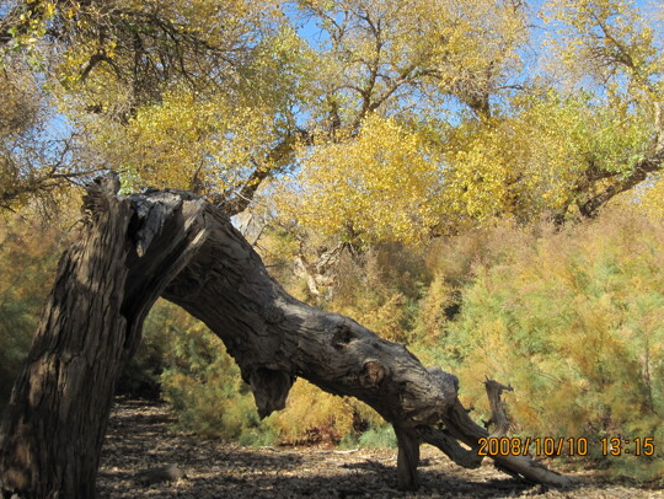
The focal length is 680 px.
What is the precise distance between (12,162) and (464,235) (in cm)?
774

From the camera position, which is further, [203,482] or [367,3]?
[367,3]

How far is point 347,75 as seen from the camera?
56.0ft

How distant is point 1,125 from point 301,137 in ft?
25.2

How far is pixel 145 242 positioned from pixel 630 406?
4809 mm

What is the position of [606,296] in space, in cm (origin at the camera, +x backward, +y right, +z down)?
(-723, 291, 50)

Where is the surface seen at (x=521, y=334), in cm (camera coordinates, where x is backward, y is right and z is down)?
(-847, 236, 106)

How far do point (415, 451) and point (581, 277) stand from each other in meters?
3.94

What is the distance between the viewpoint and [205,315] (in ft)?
17.7

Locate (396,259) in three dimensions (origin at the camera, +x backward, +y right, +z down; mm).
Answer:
(-12373, 1170, 189)

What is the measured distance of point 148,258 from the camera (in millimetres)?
4577

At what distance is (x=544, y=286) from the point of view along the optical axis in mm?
8387

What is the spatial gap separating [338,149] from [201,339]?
14.7ft

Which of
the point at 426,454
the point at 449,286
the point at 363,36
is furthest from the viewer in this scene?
the point at 363,36

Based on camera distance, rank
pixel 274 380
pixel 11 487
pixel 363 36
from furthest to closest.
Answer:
pixel 363 36, pixel 274 380, pixel 11 487

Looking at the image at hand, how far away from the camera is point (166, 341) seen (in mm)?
10720

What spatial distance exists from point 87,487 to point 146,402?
7589 mm

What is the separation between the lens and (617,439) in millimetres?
6707

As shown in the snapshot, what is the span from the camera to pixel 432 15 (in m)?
16.6

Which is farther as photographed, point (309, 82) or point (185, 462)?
point (309, 82)

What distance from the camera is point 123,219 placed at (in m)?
4.27

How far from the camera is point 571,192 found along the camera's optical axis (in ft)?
51.3
